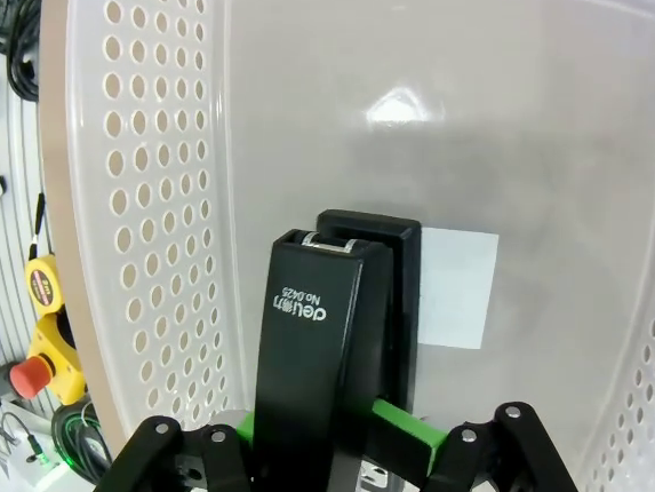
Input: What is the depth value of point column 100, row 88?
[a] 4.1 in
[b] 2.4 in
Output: [a]
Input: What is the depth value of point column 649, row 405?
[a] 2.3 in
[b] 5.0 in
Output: [b]
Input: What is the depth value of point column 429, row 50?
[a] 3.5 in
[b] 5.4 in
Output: [b]
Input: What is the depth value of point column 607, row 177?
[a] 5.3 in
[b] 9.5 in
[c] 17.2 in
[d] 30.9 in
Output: [a]
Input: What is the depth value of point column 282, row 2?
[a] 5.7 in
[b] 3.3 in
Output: [a]
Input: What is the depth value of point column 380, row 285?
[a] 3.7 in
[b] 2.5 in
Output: [a]
